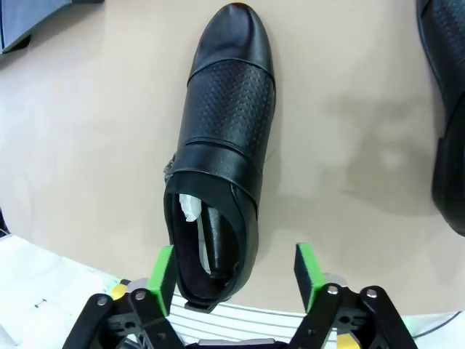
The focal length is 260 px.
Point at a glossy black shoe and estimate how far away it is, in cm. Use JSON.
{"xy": [215, 167], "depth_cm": 17.6}
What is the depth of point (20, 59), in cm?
35.5
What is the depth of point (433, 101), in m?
0.189
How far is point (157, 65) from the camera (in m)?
0.268
